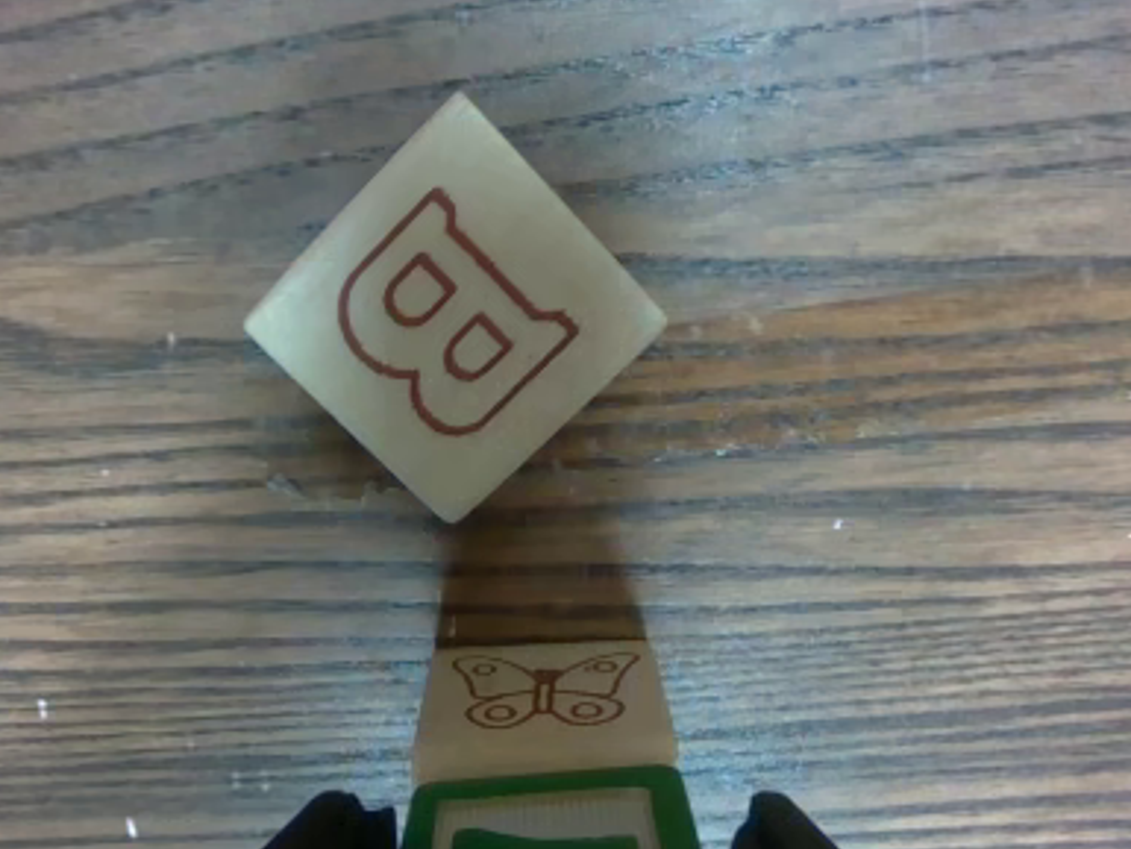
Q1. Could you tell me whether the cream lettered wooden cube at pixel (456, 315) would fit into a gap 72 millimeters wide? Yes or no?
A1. yes

